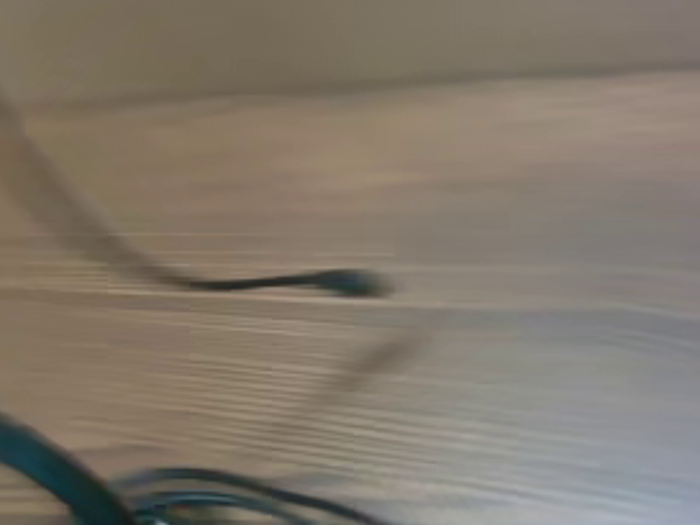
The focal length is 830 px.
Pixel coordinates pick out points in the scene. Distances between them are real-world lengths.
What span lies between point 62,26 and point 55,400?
0.259 meters

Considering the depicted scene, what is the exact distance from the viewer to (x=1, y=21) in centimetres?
55.1

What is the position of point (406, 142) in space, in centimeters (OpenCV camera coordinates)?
(3.1, -7.2, 51.6)

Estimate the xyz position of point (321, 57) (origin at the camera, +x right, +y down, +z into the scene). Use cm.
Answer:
(-2.0, -13.1, 53.9)

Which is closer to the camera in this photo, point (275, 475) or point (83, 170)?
point (275, 475)

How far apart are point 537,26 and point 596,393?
210mm

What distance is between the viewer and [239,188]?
0.527 metres

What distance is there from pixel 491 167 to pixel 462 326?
0.334 feet

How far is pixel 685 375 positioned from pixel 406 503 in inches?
5.36

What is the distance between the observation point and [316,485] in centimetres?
41.1

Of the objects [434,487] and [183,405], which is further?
[183,405]

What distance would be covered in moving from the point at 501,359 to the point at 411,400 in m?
0.048

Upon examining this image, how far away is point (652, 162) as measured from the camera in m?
0.470

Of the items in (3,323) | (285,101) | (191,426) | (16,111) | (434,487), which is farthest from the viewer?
(16,111)

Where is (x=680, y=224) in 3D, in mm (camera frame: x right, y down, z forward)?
(158, -19, 448)

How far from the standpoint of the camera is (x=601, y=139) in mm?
486

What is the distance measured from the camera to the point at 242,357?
459 mm

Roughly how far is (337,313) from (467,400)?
0.280 ft

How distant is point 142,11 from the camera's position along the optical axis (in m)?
0.526

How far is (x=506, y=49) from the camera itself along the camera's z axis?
511 mm

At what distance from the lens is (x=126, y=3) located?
1.710 ft

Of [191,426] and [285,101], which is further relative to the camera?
[285,101]

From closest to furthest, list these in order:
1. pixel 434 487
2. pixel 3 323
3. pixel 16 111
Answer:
pixel 434 487, pixel 3 323, pixel 16 111
